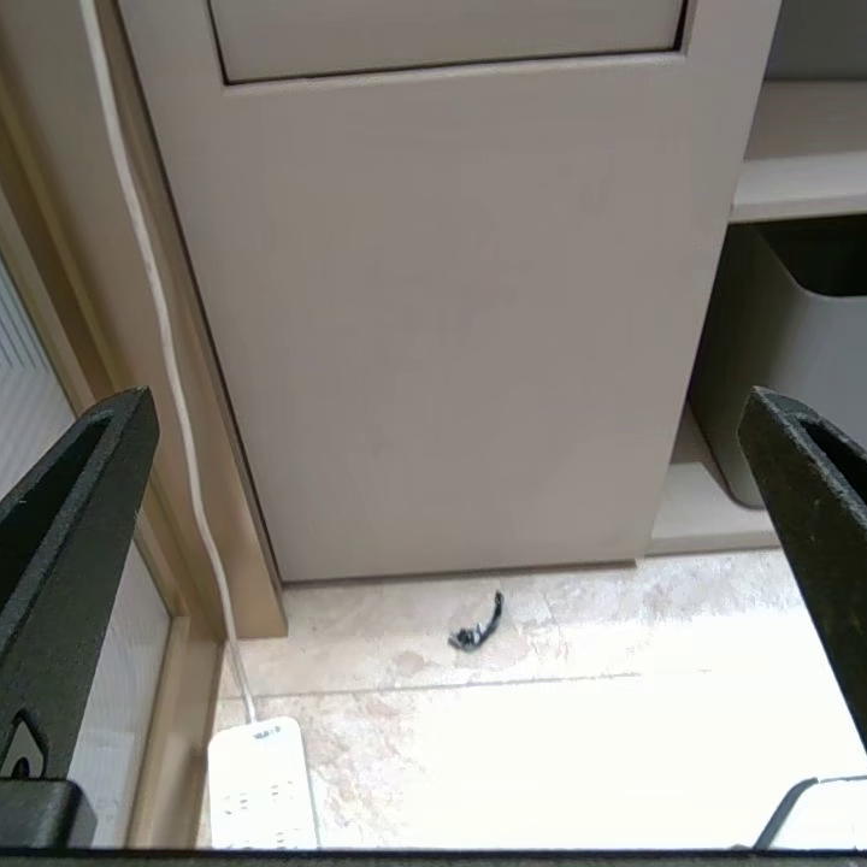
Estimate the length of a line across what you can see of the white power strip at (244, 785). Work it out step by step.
True size ≈ 8.6 cm
Endpoints: (208, 787), (308, 782)
Size in pixels = √((308 − 208)² + (787 − 782)²) = 100 px
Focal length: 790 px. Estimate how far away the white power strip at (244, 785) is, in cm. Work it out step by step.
Depth = focal length × true size ÷ size in pixels = 790 × 8.6 ÷ 100 = 67.9 cm
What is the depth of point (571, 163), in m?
0.518
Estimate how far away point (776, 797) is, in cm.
67.5
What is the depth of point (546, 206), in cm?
54.0
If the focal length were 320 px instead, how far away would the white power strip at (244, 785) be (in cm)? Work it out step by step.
Depth = focal length × true size ÷ size in pixels = 320 × 8.6 ÷ 100 = 27.5 cm
